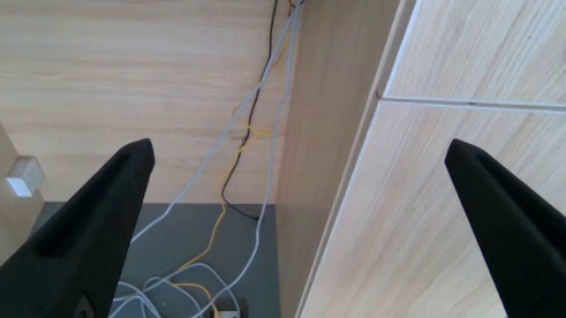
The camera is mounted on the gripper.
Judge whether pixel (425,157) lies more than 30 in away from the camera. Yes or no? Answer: No.
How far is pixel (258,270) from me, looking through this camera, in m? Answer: I'd estimate 1.057 m.
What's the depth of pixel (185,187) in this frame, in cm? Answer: Pixel (185,187) sits about 113.1 cm away.
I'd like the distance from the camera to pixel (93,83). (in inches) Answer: Approximately 34.8 in.
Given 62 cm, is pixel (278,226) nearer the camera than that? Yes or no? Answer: No.
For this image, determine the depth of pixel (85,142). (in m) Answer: 1.000 m or so.
